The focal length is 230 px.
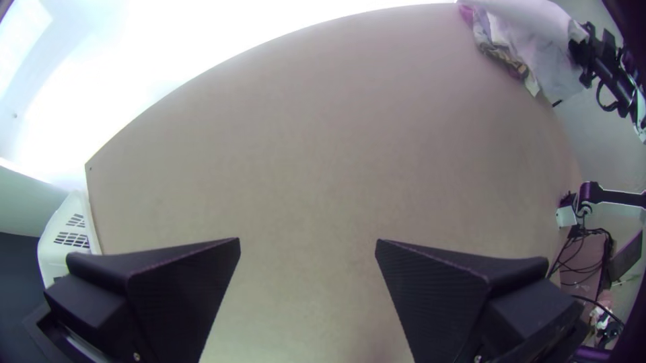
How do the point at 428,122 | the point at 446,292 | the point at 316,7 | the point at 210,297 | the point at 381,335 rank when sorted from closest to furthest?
the point at 446,292 < the point at 210,297 < the point at 381,335 < the point at 428,122 < the point at 316,7

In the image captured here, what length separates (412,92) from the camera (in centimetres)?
36.3

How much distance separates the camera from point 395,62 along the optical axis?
0.377 m

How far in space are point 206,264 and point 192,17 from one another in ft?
1.921

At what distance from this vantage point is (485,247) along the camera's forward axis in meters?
0.304

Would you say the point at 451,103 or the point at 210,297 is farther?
the point at 451,103

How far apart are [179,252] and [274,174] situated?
10.56 inches

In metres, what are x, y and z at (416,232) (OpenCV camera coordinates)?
(0.162, 0.070, 0.312)

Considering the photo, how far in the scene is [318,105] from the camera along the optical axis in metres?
0.354

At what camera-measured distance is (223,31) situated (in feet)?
1.514

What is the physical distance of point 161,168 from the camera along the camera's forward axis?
333mm

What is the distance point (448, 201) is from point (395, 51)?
0.999 ft

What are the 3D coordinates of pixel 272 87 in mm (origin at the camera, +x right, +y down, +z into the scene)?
(-57, -164, 362)

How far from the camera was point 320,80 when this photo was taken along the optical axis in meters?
0.365

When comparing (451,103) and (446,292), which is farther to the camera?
(451,103)

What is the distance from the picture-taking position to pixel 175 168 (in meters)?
0.333

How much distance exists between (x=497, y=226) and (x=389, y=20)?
0.487 metres

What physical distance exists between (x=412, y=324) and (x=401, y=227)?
26.2 centimetres

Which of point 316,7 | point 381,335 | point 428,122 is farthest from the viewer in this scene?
point 316,7

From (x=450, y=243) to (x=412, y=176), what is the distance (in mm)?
125

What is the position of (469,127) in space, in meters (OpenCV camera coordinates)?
(0.307, -0.111, 0.350)

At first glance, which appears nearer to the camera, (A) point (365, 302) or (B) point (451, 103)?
(A) point (365, 302)

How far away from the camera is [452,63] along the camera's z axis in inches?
15.11
